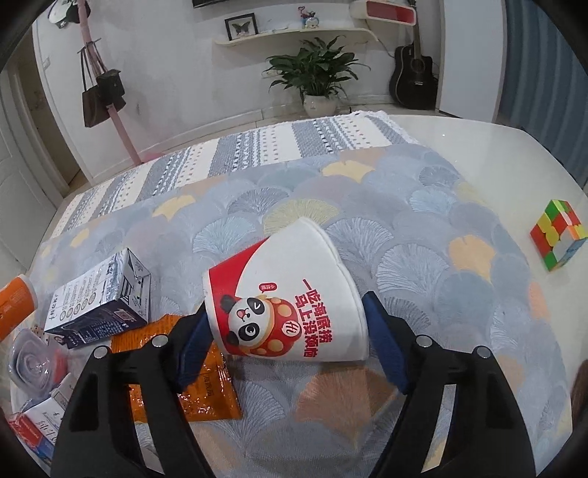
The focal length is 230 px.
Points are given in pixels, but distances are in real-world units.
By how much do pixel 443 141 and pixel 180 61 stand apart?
145.8 cm

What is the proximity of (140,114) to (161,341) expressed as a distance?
5.464 feet

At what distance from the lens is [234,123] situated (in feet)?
4.38

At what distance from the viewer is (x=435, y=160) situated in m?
0.22

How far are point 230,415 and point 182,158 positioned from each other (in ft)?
1.14

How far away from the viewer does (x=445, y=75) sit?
0.96 m

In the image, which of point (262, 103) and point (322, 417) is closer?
point (322, 417)

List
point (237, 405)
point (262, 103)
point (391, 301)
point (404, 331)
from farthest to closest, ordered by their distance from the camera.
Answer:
1. point (262, 103)
2. point (391, 301)
3. point (237, 405)
4. point (404, 331)

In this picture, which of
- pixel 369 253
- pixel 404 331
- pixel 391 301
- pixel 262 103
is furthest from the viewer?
pixel 262 103

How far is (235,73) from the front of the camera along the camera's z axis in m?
1.08

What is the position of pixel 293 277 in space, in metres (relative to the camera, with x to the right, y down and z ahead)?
(-0.001, 0.018, 0.106)

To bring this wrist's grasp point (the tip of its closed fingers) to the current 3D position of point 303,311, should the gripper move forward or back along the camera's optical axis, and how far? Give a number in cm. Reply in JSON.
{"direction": "back", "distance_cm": 3.3}

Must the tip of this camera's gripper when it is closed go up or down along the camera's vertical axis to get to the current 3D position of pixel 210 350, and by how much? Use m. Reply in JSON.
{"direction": "down", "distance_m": 0.030}

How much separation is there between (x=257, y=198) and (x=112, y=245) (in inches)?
7.20

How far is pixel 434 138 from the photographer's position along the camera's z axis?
268 millimetres

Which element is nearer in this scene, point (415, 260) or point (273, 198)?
point (415, 260)

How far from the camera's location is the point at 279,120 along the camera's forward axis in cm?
130.1

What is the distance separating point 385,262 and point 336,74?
1188 millimetres

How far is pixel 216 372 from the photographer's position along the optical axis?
111 millimetres

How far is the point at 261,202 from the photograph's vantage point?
200 mm

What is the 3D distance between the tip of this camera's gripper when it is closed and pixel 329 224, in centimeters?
6.7

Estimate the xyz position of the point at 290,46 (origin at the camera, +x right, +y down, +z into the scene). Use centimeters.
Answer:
(-2.3, -116.3, 100.4)

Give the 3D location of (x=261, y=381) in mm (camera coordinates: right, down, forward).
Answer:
(-19, 82, 111)

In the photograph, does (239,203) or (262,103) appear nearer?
(239,203)

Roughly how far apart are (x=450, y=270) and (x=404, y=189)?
0.304ft

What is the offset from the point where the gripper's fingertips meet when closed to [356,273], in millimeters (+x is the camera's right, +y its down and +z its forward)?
(38, -15, 11)

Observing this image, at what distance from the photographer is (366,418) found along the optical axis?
88 mm
